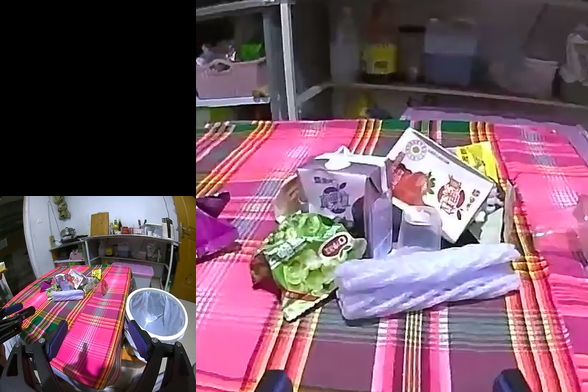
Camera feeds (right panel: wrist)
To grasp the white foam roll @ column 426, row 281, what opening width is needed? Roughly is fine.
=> Approximately 34mm.
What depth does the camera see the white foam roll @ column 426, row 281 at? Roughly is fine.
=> It's about 252mm away.
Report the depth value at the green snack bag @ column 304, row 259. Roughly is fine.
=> It's 263mm away.
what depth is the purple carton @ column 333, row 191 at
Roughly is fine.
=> 271mm, roughly.
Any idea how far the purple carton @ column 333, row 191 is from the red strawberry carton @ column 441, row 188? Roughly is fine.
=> Around 76mm.
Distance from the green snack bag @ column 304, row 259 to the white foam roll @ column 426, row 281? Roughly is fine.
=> Just about 75mm.
